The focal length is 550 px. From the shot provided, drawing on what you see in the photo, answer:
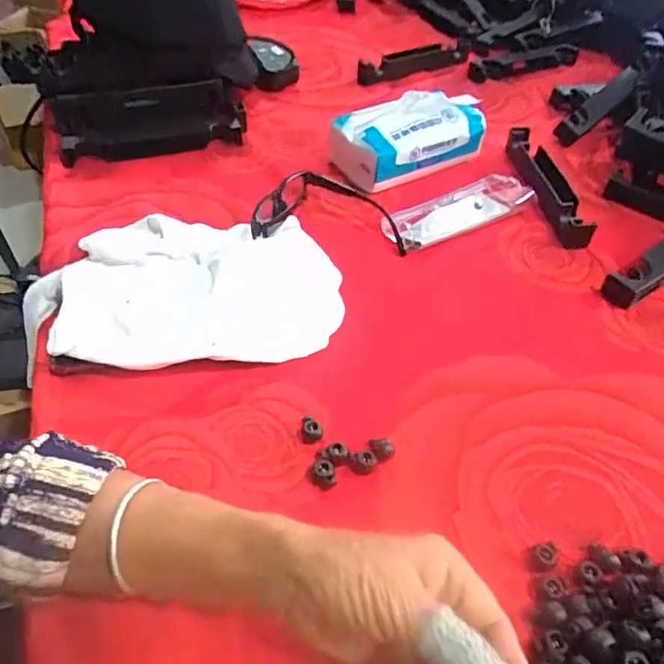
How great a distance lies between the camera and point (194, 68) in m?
0.637

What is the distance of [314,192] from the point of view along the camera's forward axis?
0.570m

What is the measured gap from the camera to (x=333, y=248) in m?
0.536

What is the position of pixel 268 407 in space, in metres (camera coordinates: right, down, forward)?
(-0.047, 0.055, 0.401)

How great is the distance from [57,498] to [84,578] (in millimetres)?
44

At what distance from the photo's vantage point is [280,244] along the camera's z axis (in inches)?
18.62

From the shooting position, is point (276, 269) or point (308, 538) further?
point (276, 269)

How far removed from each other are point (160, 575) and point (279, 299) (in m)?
0.235

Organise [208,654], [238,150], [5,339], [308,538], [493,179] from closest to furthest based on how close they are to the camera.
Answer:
1. [308,538]
2. [208,654]
3. [493,179]
4. [238,150]
5. [5,339]

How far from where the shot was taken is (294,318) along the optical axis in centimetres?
44.6

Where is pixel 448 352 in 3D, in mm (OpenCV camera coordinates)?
(93, 16, 438)

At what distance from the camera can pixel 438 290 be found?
1.588 feet

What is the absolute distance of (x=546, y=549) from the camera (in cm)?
32.9

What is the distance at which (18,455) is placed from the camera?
29.0 centimetres

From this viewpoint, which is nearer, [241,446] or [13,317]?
[241,446]

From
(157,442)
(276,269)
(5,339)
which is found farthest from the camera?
(5,339)

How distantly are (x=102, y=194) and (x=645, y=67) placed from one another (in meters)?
0.667

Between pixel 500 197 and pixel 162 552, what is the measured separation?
18.45 inches

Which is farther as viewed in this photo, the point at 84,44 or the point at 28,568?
the point at 84,44

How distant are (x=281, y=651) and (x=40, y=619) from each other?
13.0 cm

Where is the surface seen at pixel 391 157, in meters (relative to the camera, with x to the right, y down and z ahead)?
(0.061, -0.179, 0.563)

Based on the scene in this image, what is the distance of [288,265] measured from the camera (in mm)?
462

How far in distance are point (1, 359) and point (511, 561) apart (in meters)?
0.763
